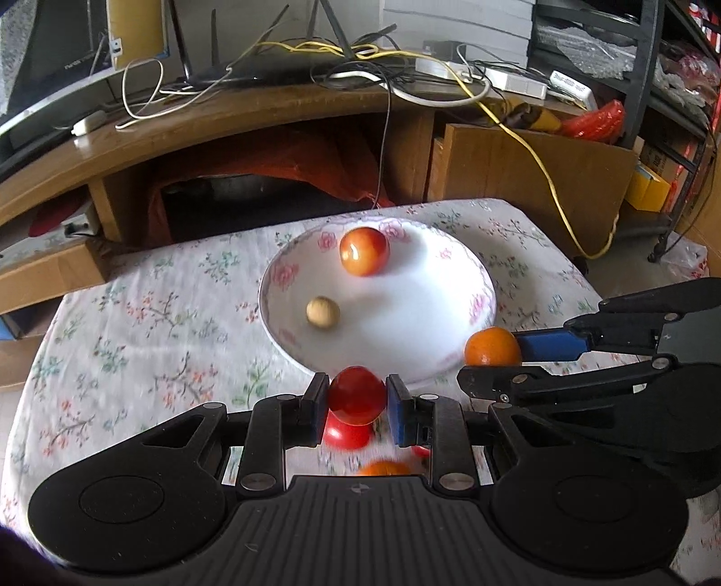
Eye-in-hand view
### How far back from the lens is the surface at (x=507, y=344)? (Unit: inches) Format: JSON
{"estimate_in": 6.4}

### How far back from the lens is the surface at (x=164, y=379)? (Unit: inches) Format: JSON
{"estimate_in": 8.7}

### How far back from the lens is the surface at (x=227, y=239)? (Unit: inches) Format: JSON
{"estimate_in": 13.5}

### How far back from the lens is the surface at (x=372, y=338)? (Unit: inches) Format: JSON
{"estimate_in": 9.8}

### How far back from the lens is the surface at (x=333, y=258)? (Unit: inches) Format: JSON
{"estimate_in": 11.8}

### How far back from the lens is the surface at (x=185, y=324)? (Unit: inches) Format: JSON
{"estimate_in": 10.2}

